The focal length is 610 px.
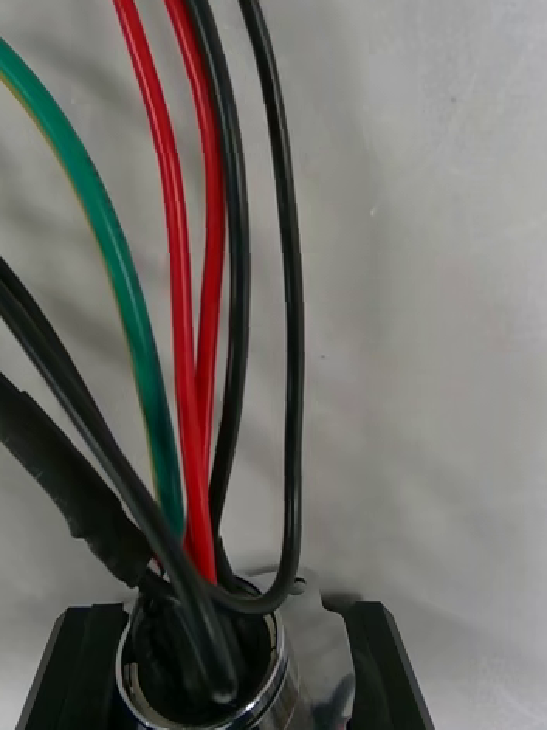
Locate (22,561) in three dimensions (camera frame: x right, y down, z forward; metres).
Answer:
(-0.043, 0.033, 0.101)

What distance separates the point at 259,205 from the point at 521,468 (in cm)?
5.6

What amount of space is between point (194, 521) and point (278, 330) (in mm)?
30

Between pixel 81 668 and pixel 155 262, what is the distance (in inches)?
2.40

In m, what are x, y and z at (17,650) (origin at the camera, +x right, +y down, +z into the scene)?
(-0.045, 0.051, 0.106)

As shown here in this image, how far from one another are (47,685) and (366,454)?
0.057 m

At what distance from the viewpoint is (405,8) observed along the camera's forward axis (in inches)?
3.13

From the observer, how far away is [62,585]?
0.335ft

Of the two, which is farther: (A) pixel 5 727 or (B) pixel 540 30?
(A) pixel 5 727

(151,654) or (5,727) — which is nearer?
(151,654)

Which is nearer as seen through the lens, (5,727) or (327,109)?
(327,109)

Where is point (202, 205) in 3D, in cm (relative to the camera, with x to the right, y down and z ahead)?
(-1.0, -2.3, 8.8)

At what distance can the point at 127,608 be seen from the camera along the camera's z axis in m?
0.098

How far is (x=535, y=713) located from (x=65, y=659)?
79mm

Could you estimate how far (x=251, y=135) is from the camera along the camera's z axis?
85mm

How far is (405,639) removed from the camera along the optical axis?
0.104 metres

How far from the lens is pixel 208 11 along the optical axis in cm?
7.4

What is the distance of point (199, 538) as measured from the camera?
0.286 feet

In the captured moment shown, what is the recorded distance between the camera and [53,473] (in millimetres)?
80

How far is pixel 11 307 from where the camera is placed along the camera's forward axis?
0.246ft

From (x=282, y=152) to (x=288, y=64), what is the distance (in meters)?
0.012
